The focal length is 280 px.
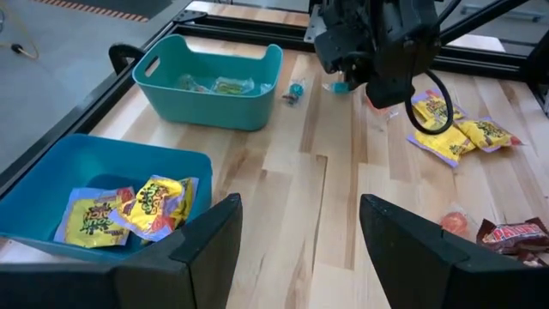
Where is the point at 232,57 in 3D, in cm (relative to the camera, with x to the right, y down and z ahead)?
(-7.7, -16.9, 47.3)

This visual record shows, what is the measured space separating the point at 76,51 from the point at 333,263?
2.588 m

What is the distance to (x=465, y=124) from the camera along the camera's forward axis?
0.429 meters

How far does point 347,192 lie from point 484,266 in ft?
1.023

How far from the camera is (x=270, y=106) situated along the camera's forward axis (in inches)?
15.93

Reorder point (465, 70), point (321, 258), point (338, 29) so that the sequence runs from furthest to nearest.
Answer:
1. point (465, 70)
2. point (338, 29)
3. point (321, 258)

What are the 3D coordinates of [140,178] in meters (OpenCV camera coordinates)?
(-0.178, 0.027, 0.360)

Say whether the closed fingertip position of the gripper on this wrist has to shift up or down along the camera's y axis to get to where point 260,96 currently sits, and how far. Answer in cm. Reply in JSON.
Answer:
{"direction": "up", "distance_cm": 9.8}

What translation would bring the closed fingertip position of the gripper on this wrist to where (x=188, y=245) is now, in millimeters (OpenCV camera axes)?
(-31, 2, -44)

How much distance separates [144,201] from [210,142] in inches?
5.55

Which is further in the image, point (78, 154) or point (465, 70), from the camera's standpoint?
point (465, 70)

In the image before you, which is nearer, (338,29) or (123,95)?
(338,29)

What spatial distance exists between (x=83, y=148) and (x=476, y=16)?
640 mm

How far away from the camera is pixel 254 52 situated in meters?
0.573

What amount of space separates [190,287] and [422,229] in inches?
2.37

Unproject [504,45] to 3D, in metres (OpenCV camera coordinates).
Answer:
(0.499, -0.244, 0.602)

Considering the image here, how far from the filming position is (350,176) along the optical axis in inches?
14.93

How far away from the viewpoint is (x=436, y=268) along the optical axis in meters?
0.063

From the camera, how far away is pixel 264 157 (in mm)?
396

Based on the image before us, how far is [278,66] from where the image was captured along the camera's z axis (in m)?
0.418

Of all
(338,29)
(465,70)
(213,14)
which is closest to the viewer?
(338,29)

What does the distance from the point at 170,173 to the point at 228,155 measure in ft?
0.282

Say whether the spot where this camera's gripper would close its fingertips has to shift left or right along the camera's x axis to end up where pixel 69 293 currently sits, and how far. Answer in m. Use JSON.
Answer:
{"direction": "left", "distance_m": 0.038}

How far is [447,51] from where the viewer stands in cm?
56.5

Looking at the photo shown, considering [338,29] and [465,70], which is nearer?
[338,29]

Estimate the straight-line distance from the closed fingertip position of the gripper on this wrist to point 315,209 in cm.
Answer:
24.4

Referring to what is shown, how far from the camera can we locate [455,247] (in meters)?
0.064
